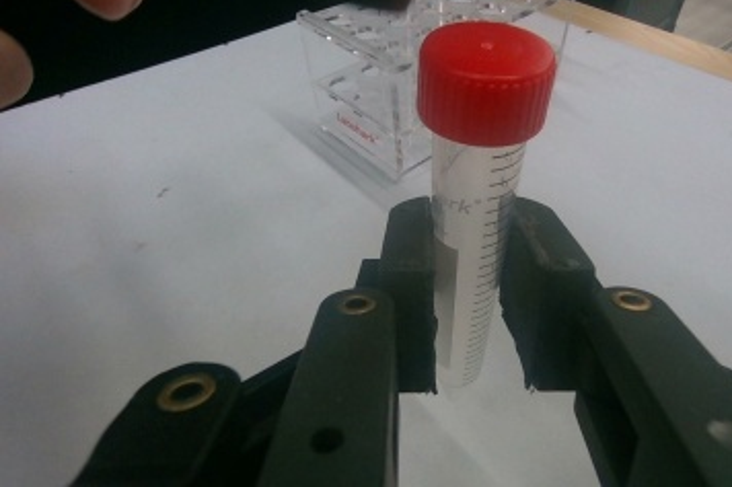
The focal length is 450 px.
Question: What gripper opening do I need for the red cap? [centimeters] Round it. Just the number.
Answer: 2

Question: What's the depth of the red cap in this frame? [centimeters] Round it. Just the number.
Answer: 6

